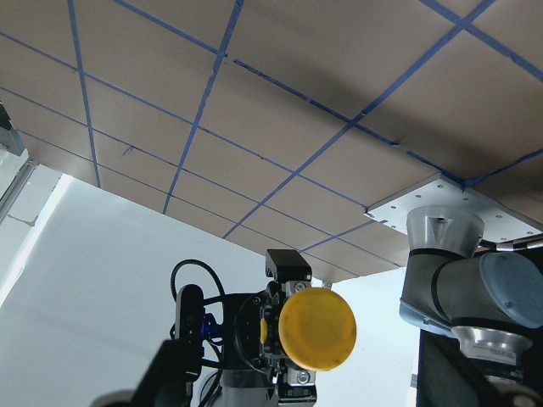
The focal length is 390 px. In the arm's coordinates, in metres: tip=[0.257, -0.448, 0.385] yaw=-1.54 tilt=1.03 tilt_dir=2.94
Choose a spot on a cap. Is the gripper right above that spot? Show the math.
Cap: pixel (316, 329)
Going straight down, the gripper lands: above the picture
Gap right in the picture ≈ 0.004 m
Gap up in the picture ≈ -0.067 m
Picture right, in the arm's axes = (cos(yaw), sin(yaw)) = (cos(-1.54), sin(-1.54)) = (0.031, -1.000)
Picture up, in the arm's axes = (-sin(yaw), cos(yaw)) = (1.000, 0.031)
Move = gap right × picture right + gap up × picture up = 0.004 × (0.031, -1.000) + (-0.067) × (1.000, 0.031) = (-0.067, -0.006) m
Target = tip + move = (0.257, -0.448) + (-0.067, -0.006) = (0.190, -0.454) m
Length of the move = √((-0.067)² + (-0.006)²) = 0.067 m
Lined up (within 0.02 m)? 0.067 ≥ 0.02, so no
